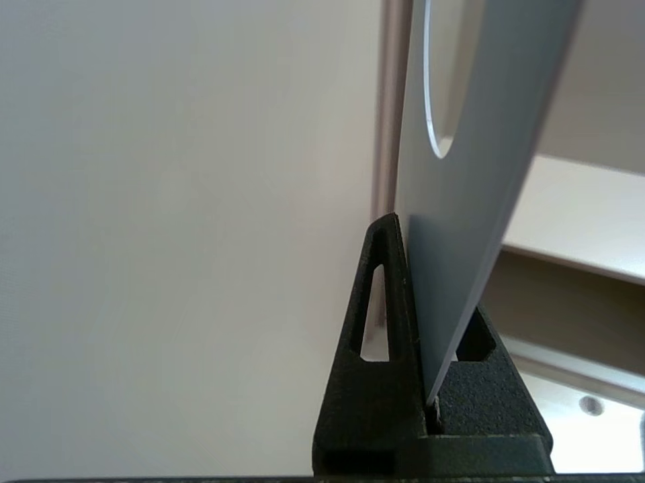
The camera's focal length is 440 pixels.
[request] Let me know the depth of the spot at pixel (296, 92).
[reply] 52 cm
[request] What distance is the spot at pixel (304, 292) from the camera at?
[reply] 68 cm
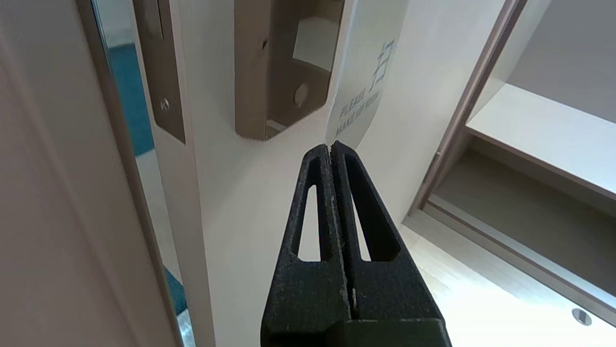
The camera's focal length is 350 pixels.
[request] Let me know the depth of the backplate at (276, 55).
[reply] 18 cm
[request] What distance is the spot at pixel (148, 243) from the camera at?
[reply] 32 cm
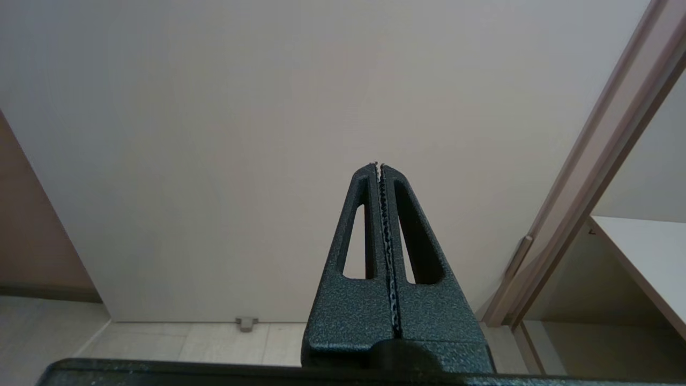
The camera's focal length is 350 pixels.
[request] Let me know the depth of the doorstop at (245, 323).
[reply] 85 cm
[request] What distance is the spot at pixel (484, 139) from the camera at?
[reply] 57 cm
